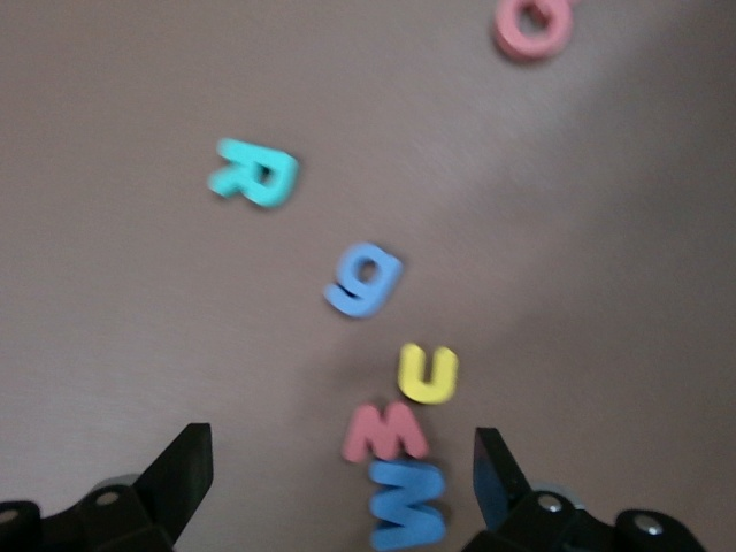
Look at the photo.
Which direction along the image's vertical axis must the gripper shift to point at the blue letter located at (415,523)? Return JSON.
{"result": "down"}

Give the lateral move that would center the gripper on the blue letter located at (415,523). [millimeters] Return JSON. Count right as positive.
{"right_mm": 29}

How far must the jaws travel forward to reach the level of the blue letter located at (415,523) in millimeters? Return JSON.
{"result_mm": 24}

